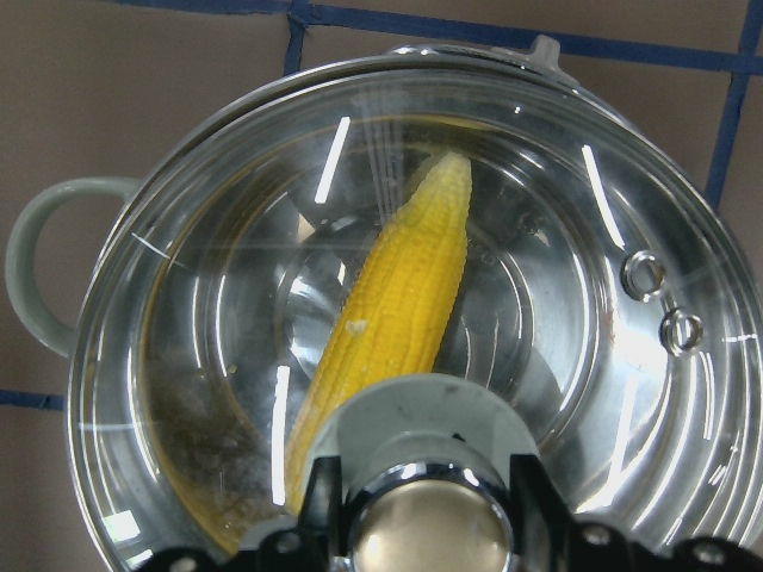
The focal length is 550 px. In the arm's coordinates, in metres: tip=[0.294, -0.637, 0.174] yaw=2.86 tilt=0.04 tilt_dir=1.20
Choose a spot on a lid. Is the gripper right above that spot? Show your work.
Lid: pixel (608, 310)
Spot straight below the gripper: (424, 485)
Gap right in the picture ≈ 0.089 m
Gap up in the picture ≈ 0.031 m
Picture right, in the arm's axes = (cos(yaw), sin(yaw)) = (cos(2.86), sin(2.86)) = (-0.961, 0.278)
Picture up, in the arm's axes = (-sin(yaw), cos(yaw)) = (-0.278, -0.961)
Move = gap right × picture right + gap up × picture up = 0.089 × (-0.961, 0.278) + 0.031 × (-0.278, -0.961) = (-0.094, -0.005) m
New position = tip + move = (0.294, -0.637) + (-0.094, -0.005) = (0.200, -0.642) m
Length of the move = √((-0.094)² + (-0.005)²) = 0.094 m
Lined up (within 0.02 m)? 0.094 ≥ 0.02, so no
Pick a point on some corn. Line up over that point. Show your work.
Corn: pixel (388, 333)
Spot straight below the gripper: (424, 485)
Gap right in the picture ≈ -0.010 m
Gap up in the picture ≈ 0.026 m
Picture right, in the arm's axes = (cos(yaw), sin(yaw)) = (cos(2.86), sin(2.86)) = (-0.961, 0.278)
Picture up, in the arm's axes = (-sin(yaw), cos(yaw)) = (-0.278, -0.961)
Move = gap right × picture right + gap up × picture up = -0.010 × (-0.961, 0.278) + 0.026 × (-0.278, -0.961) = (0.002, -0.028) m
New position = tip + move = (0.294, -0.637) + (0.002, -0.028) = (0.296, -0.665) m
Length of the move = √(0.002² + (-0.028)²) = 0.028 m
Lined up before moving (within 0.02 m)? 0.028 ≥ 0.02, so no
